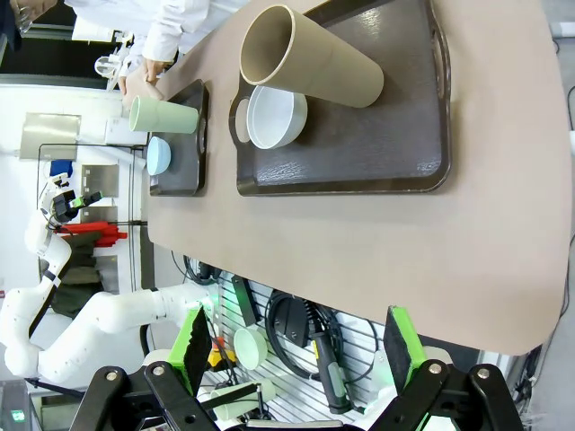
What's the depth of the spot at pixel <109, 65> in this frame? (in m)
Approximately 2.400 metres.
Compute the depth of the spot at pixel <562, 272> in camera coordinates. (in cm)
Approximately 22.6 centimetres.
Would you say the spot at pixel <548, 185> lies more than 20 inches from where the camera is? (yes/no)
No.
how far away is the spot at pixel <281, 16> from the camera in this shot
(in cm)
Approximately 29.2 centimetres.
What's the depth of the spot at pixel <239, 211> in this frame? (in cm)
Approximately 62.6 centimetres.
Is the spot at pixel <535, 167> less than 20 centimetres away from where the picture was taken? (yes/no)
No.
